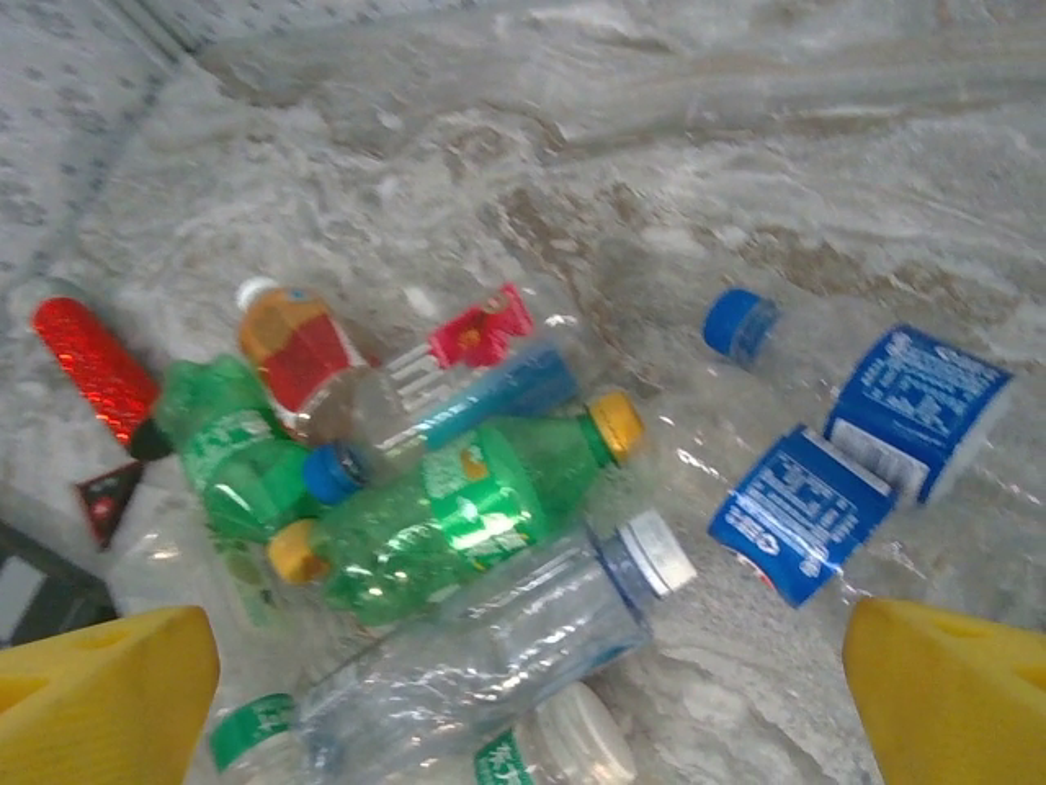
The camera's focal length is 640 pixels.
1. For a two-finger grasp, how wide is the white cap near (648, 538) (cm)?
I'd say 1.7 centimetres.
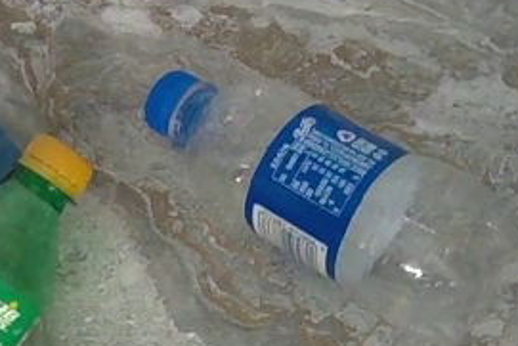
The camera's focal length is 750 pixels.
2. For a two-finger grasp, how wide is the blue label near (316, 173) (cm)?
I'd say 3.9 centimetres.
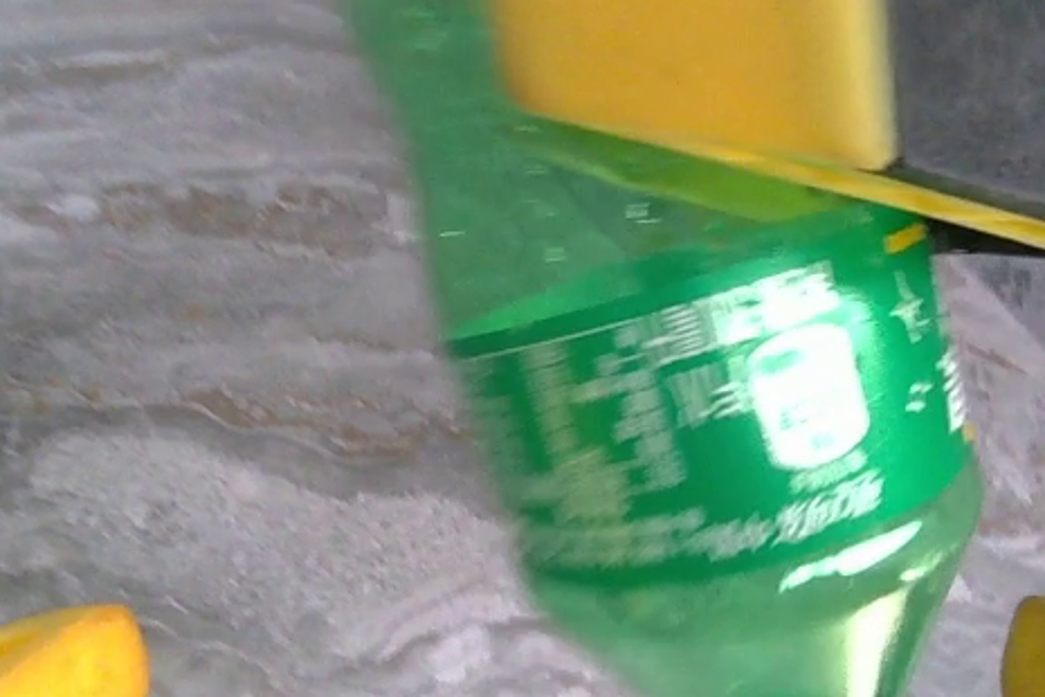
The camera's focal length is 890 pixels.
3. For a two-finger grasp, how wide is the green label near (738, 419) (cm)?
I'd say 3.1 centimetres.
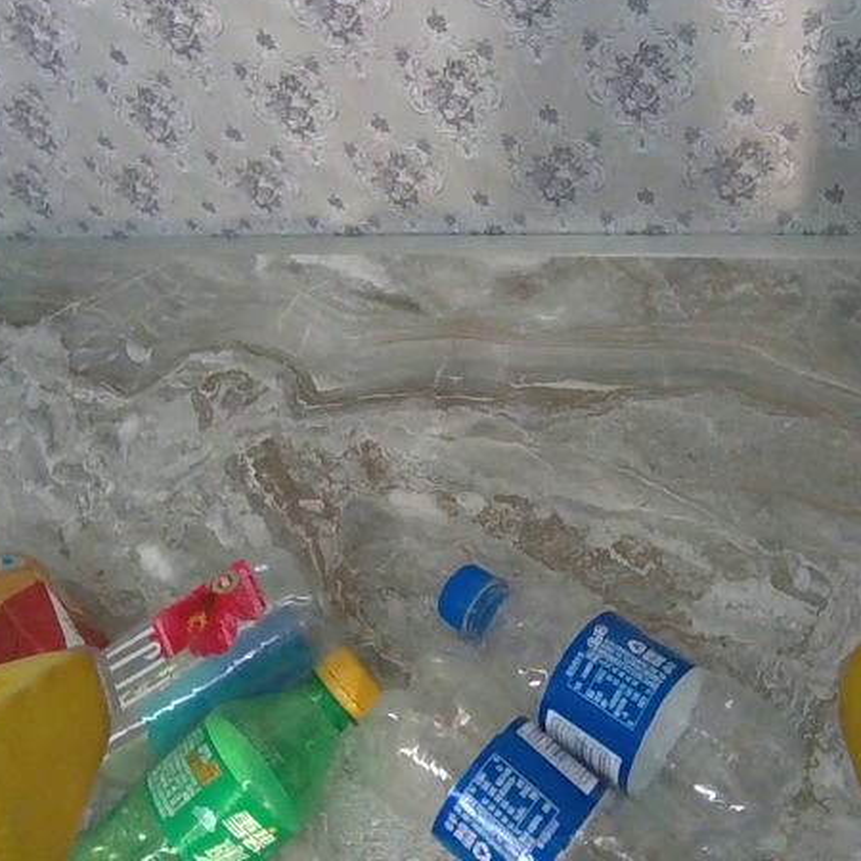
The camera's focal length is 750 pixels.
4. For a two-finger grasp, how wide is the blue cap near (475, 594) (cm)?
I'd say 2.9 centimetres.
